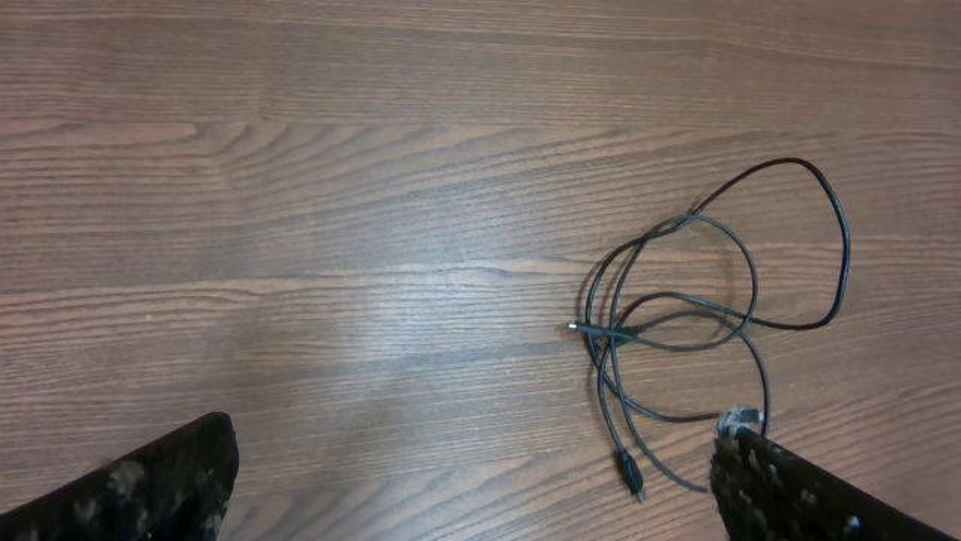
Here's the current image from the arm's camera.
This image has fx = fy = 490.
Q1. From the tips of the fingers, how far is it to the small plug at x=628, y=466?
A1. 36.3 centimetres

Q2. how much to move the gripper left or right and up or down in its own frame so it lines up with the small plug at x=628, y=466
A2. 12.4 centimetres to the right and 25.6 centimetres down

